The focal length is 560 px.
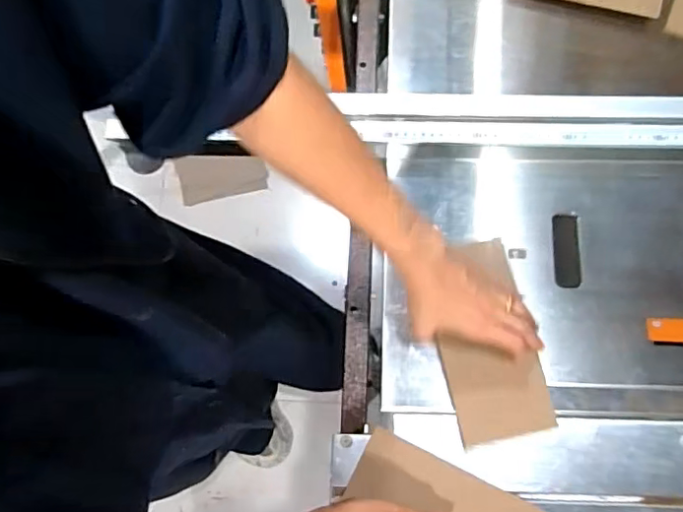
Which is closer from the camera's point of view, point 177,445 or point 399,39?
point 177,445

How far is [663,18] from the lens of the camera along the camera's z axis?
0.696 meters

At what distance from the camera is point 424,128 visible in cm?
63.7

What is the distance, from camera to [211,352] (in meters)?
0.485

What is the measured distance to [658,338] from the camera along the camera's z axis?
0.585 meters

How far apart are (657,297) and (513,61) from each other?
338 millimetres

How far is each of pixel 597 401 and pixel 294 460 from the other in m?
0.832

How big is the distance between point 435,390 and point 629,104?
0.391m

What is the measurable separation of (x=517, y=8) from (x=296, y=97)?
18.91 inches

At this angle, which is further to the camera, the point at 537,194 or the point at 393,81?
the point at 393,81

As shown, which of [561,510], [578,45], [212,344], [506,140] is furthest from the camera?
[578,45]

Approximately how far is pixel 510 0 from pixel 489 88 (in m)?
0.151

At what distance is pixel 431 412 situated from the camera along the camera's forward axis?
1.923 feet

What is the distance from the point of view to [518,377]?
1.853 feet

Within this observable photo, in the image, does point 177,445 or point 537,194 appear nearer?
point 177,445

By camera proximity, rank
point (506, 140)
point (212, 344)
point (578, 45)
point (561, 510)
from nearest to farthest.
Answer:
1. point (212, 344)
2. point (561, 510)
3. point (506, 140)
4. point (578, 45)

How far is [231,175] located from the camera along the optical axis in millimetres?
1471

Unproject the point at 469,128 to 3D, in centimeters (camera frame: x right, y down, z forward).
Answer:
(14.5, -14.2, 63.2)

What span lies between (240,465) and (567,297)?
89.5 cm

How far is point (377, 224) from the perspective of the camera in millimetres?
447

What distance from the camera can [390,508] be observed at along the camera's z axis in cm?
52.1

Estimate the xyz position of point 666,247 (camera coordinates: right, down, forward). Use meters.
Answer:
(0.370, -0.009, 0.615)

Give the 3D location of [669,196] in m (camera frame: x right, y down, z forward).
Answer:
(0.381, -0.069, 0.631)
